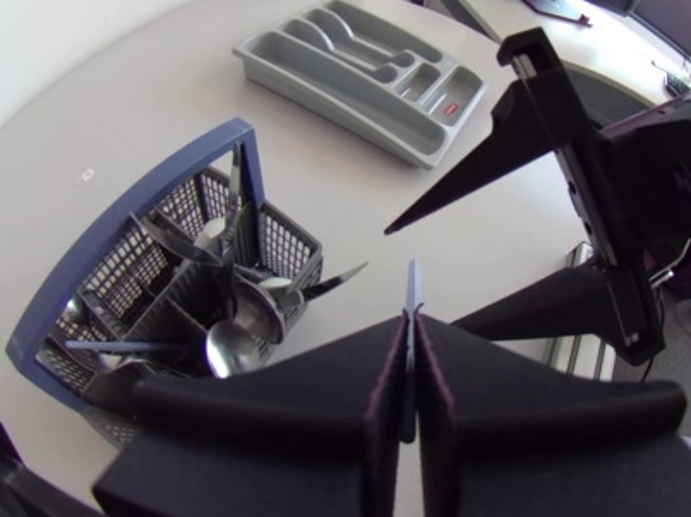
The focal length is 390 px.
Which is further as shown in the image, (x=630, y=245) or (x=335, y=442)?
(x=630, y=245)

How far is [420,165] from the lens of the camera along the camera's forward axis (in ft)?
1.615

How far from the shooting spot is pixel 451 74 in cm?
61.7

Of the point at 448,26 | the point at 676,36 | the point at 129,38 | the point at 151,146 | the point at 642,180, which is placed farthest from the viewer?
the point at 676,36

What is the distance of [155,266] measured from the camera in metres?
0.355

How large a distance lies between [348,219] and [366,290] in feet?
0.303

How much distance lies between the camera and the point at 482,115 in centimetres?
61.5

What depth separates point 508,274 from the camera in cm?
46.1

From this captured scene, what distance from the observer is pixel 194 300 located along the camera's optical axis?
31.2cm

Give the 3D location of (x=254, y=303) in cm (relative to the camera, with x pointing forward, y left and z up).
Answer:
(21.0, 5.0, -2.5)

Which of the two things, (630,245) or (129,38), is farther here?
(129,38)

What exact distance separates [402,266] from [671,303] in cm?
176.7

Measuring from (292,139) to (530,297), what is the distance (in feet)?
1.441

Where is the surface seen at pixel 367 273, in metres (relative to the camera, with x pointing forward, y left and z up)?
(0.435, -0.025, -0.016)

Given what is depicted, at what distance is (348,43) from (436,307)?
0.502 meters

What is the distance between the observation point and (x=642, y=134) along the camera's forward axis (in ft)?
0.353

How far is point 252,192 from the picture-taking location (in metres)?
0.295
